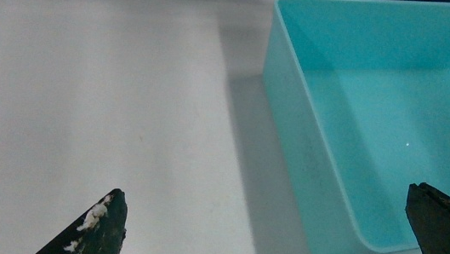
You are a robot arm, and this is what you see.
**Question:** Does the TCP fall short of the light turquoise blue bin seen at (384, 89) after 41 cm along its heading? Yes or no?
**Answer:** no

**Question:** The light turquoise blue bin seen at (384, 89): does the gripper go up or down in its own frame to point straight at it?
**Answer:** down

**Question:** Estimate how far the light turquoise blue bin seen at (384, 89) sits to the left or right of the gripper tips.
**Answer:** right: 17.3 cm

